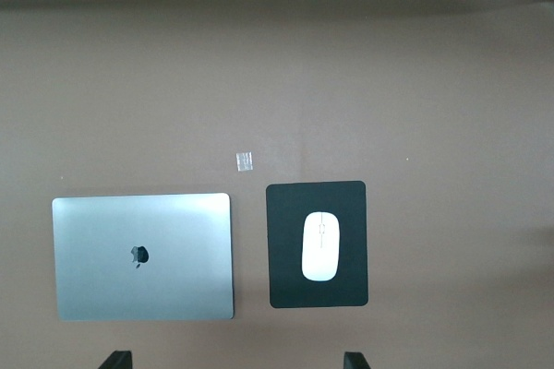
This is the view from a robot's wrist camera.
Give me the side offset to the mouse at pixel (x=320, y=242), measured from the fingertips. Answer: right 10.7 centimeters
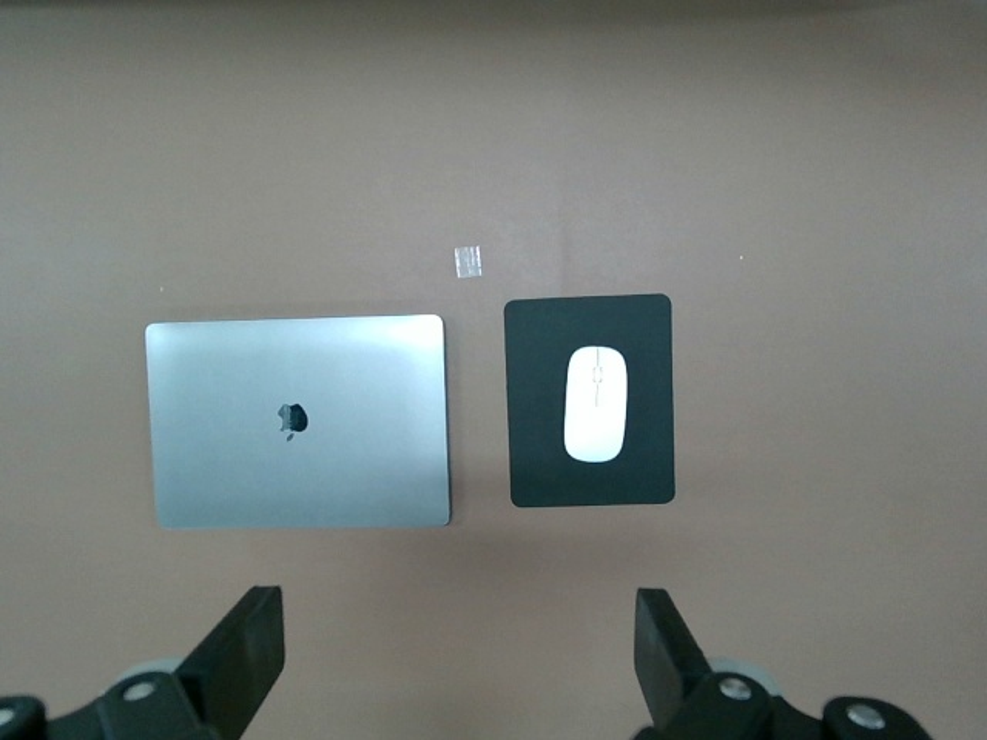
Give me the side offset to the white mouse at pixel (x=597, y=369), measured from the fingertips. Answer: right 10.7 centimeters
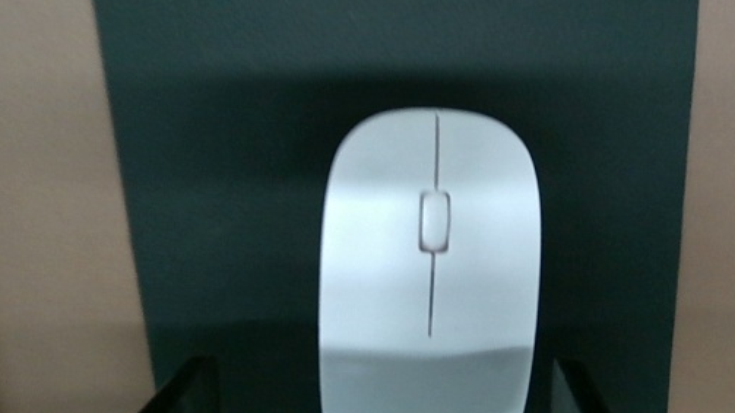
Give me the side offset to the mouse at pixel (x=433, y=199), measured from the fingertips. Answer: right 1.3 centimeters
